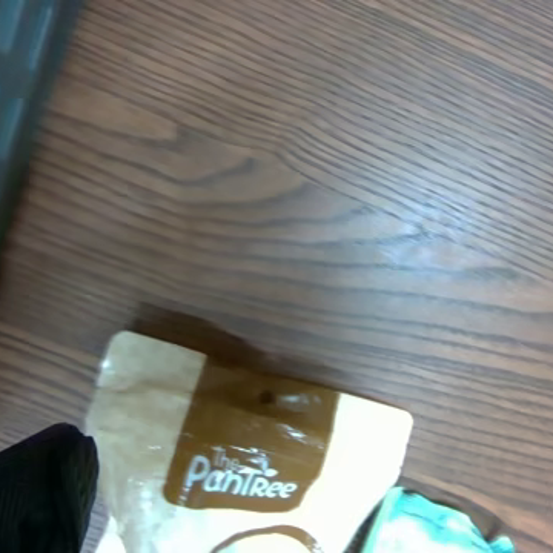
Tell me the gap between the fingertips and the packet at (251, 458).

0.145 m

